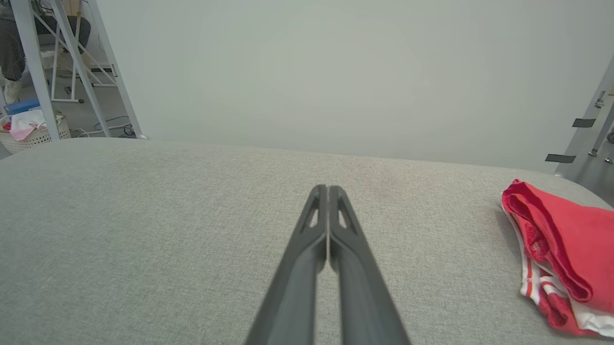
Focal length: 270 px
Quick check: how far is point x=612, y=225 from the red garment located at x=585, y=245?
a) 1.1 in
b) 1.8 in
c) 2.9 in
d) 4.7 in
c

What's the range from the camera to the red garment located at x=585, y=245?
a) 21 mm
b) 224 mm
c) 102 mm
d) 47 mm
b

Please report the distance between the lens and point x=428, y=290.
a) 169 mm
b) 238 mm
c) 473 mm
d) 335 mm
b

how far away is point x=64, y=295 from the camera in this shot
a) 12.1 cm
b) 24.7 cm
b

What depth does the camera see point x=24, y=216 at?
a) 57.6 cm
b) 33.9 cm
b

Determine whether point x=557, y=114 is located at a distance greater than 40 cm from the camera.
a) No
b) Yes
b

